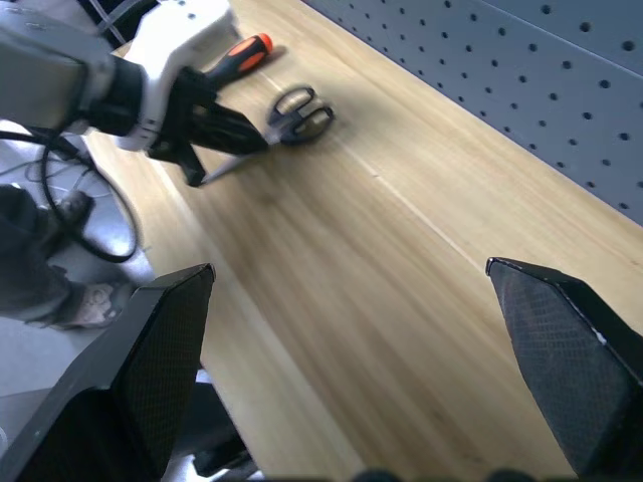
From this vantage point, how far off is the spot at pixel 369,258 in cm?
29.7 cm

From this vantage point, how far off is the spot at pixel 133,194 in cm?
38.0 cm

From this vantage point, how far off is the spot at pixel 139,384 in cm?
6.4 cm

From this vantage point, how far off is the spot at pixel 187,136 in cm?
30.6 cm

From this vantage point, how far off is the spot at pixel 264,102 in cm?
39.3 cm

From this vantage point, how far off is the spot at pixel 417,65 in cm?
35.4 cm

